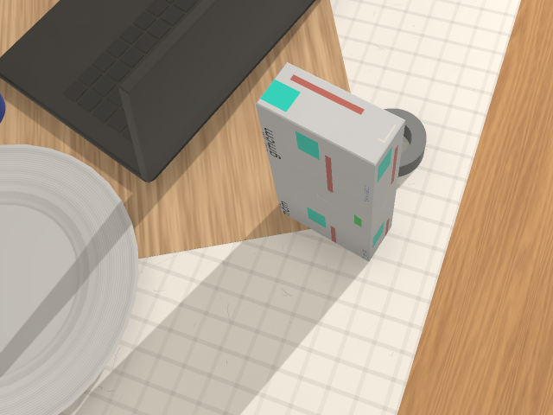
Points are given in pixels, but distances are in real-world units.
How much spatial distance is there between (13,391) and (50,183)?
0.175 meters

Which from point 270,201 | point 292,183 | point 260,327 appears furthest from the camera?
point 270,201

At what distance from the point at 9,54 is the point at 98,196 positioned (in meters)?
0.186

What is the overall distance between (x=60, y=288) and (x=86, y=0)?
0.952 ft

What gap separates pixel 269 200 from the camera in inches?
22.88

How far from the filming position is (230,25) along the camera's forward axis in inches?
19.17

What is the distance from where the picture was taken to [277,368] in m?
0.524

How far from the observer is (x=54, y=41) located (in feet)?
2.160

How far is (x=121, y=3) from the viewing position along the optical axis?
2.195 feet

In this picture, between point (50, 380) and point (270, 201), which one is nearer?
point (50, 380)

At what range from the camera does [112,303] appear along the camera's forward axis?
0.545 meters

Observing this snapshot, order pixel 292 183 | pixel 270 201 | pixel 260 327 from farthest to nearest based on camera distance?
1. pixel 270 201
2. pixel 260 327
3. pixel 292 183

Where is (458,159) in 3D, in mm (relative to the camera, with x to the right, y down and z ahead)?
(152, -40, 579)

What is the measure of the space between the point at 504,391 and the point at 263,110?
885mm

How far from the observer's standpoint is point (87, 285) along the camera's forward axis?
558 mm

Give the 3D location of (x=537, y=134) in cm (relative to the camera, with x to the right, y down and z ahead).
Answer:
(49.9, -13.9, 131.8)

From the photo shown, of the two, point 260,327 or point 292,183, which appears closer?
point 292,183

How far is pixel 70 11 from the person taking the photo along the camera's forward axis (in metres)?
0.671

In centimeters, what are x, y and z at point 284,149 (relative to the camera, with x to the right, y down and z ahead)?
(0.5, -3.9, 45.6)

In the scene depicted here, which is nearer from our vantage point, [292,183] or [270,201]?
[292,183]

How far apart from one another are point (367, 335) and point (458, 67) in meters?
0.257

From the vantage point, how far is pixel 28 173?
60.2cm

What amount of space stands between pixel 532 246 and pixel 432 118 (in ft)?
2.376
